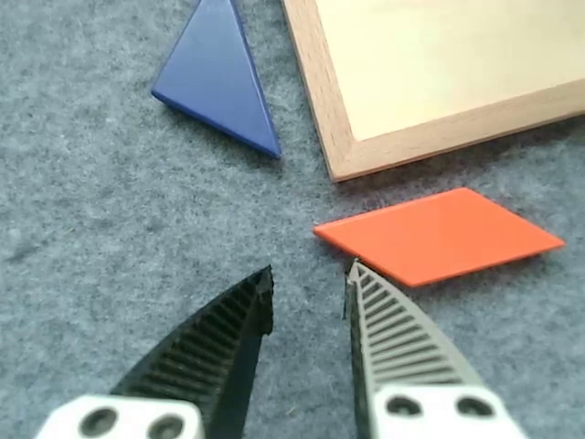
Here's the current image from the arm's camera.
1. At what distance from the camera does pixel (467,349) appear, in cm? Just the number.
13.0
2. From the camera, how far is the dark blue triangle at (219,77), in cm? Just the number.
13.0
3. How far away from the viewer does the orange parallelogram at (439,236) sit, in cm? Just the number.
12.3
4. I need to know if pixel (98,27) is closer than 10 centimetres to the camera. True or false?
false
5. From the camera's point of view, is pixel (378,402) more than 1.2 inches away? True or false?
true
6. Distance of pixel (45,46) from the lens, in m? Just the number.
0.143
